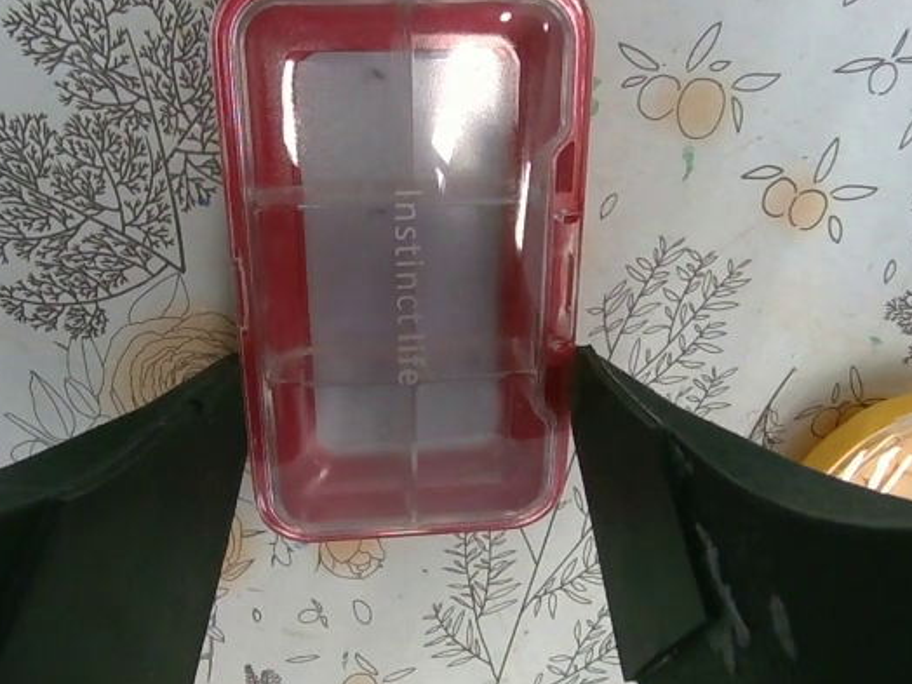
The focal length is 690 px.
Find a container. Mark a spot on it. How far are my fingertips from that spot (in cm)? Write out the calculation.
Where the fingertips would meet: at (411, 367), depth ≈ 14.9 cm
Container: at (404, 107), depth ≈ 13.7 cm
Forward = object depth - fingertip depth = 13.7 - 14.9 = -1.2 cm
Right of the fingertips ≈ -0.1 cm
Down from the fingertips ≈ -5.4 cm
Total distance = sqrt(forward^2 + right^2 + down^2) = sqrt((-1.2)^2 + (-0.1)^2 + (-5.4)^2) = 5.5 cm
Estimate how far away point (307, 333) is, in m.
0.147
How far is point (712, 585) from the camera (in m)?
0.079
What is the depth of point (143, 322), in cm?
15.0
